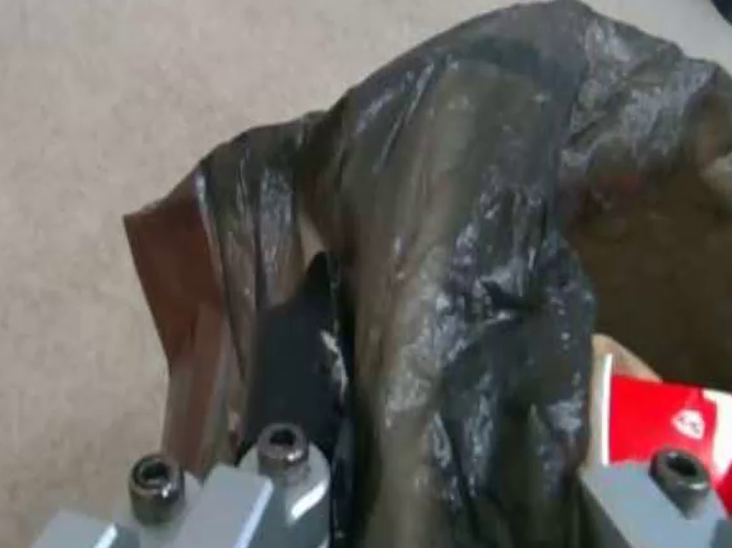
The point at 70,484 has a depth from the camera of 406 millimeters.
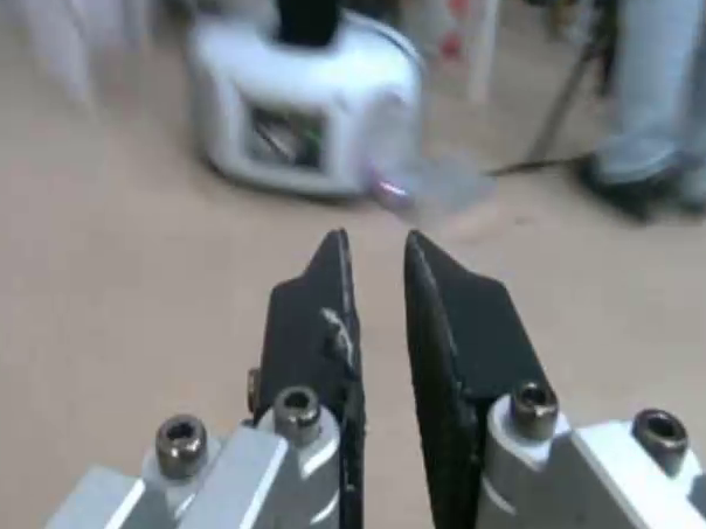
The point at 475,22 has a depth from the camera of 2297 millimeters.
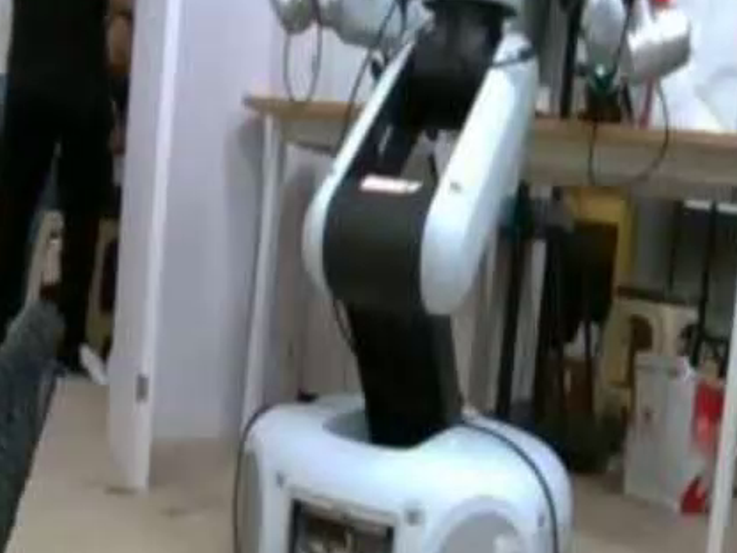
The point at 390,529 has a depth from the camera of 1202 millimeters.
